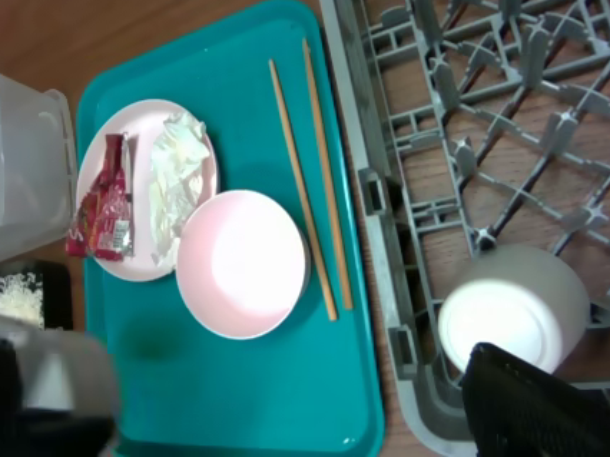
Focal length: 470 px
The distance from the fingertips to the white napkin at x=179, y=148 is 0.355 meters.
The small white cup at x=517, y=307 is at a depth of 0.225 meters.
From where the picture was taken, the chopstick at x=278, y=90 is about 0.425 meters away.
Seen from the wrist camera, the small white cup at x=517, y=307 is offset from the fingertips by 0.134 meters right.
To line the gripper up with the chopstick at x=278, y=90, it needs to move 0.032 meters right.
